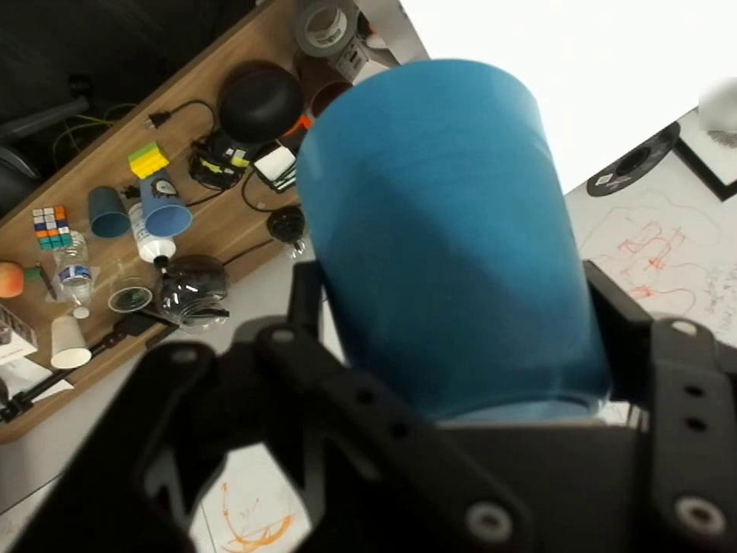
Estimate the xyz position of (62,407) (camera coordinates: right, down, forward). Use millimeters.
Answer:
(-796, 341, 1445)

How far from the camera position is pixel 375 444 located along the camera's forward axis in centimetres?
8.0

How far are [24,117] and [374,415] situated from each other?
1.491 meters

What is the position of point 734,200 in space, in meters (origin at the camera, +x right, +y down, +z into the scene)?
(0.725, -0.150, 1.139)

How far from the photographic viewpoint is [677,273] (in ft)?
3.754

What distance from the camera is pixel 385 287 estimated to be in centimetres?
13.3

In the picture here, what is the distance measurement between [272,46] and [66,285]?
21.79 inches

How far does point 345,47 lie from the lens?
0.907m

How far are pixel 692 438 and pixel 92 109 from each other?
1.525m

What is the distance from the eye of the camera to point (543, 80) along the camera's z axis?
0.382 metres

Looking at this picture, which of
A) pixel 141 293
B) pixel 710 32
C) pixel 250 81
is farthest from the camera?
pixel 141 293

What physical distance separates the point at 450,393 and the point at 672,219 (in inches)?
48.11

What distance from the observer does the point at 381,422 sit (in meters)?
0.084

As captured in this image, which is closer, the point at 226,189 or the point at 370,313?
the point at 370,313

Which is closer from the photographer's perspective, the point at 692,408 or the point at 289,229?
the point at 692,408

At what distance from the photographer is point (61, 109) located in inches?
50.87

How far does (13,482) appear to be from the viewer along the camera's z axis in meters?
1.427
